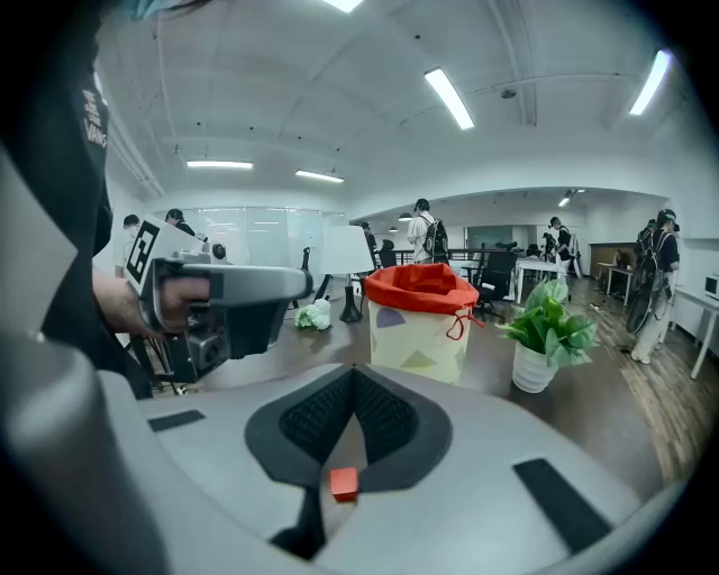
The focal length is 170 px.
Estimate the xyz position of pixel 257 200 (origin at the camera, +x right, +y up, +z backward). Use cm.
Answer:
(-258.1, 209.7, -371.7)

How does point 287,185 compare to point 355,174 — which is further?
point 355,174

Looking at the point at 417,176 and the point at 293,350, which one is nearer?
the point at 293,350

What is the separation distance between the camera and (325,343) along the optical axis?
0.50 metres

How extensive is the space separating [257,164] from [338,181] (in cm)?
219.8

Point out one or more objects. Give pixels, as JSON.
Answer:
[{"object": "red toy block", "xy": [345, 484]}]

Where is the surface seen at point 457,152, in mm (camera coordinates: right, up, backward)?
(2111, 2763, -2751)

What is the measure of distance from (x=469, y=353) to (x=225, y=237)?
472.8 cm

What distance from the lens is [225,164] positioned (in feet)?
7.50

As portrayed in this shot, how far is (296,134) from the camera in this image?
9.102 feet

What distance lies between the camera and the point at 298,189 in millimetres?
4295

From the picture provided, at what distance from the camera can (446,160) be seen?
2.99m

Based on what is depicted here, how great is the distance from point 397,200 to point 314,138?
2536 mm

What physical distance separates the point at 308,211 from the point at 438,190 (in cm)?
346.9

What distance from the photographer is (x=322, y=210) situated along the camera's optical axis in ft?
15.74

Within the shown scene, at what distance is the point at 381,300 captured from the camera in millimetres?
235

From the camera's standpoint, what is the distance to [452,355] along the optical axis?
216mm

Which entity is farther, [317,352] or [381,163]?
[381,163]
